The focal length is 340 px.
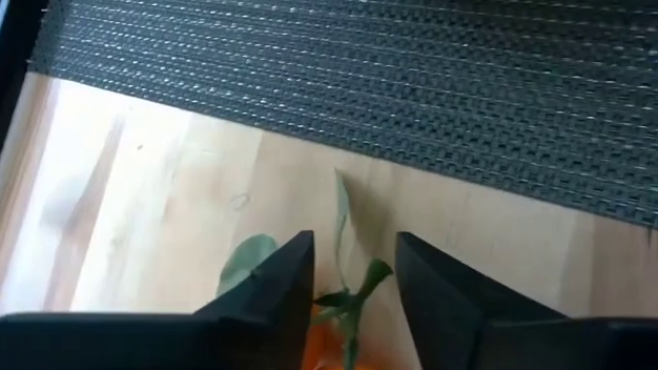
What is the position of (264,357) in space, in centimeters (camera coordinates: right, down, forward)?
(-1.0, 2.7, 5.3)

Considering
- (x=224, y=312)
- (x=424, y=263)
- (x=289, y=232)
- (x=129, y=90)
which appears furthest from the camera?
(x=129, y=90)

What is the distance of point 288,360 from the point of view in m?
0.070

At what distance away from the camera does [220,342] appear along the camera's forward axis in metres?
0.036

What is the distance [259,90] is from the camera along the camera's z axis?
0.185m

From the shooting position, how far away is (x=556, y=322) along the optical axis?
0.137 feet

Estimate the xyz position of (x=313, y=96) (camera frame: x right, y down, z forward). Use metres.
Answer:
(-0.008, -0.045, 0.174)

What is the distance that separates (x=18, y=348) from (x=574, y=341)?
0.198ft

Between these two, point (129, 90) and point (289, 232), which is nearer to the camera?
point (289, 232)

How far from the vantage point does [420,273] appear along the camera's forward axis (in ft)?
0.269

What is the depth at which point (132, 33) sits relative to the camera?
0.220m

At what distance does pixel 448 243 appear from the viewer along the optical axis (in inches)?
5.62

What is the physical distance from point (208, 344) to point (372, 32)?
166 mm

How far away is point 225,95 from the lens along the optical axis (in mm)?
192

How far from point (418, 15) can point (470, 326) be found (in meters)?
0.148

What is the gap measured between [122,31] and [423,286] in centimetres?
24.7
